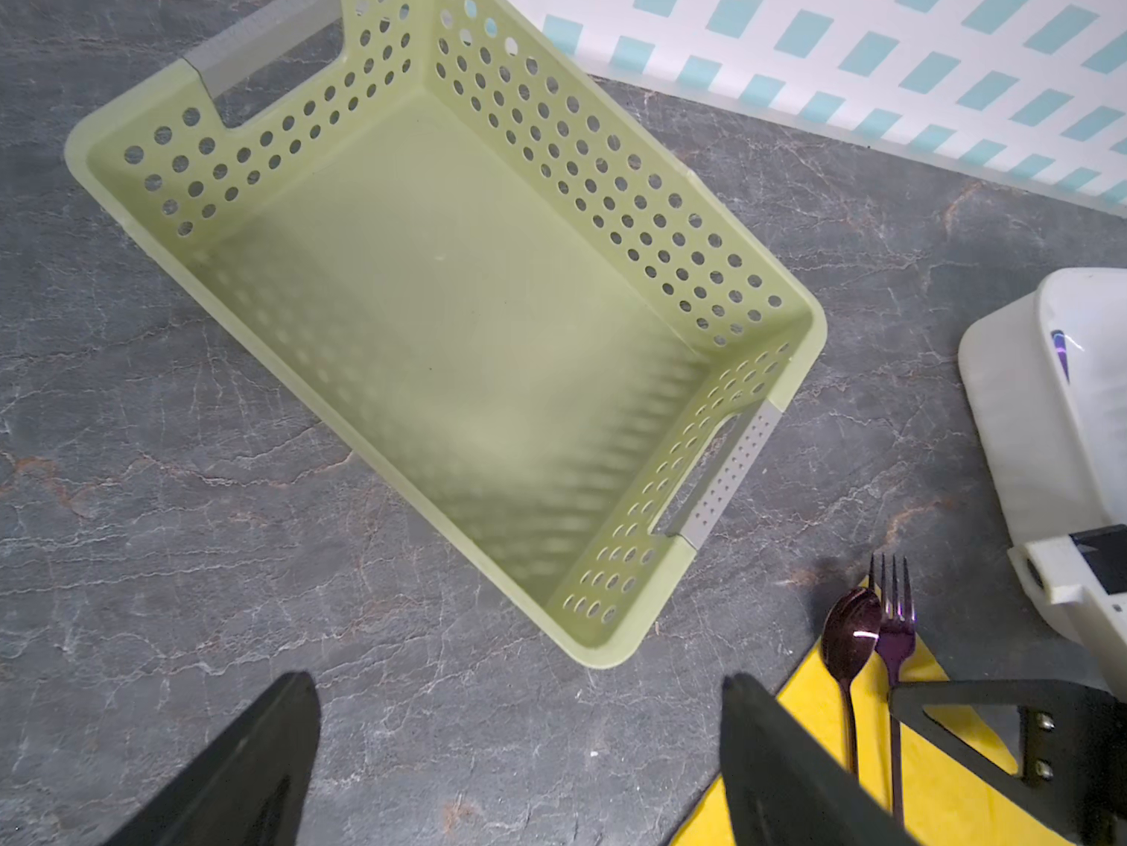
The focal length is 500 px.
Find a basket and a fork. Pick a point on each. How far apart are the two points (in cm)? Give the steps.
Basket: pixel (498, 287), depth ≈ 31.1 cm
Fork: pixel (900, 619), depth ≈ 30.8 cm
Difference in the image plane ≈ 31.4 cm
Depth difference = 31.1 − 30.8 = 0.3 cm
Distance = √(difference in the image plane² + depth difference²) = √(31.4² + 0.3²) = 31.4 cm
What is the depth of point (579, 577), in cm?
26.3
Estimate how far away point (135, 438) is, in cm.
25.1
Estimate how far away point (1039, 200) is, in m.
0.459
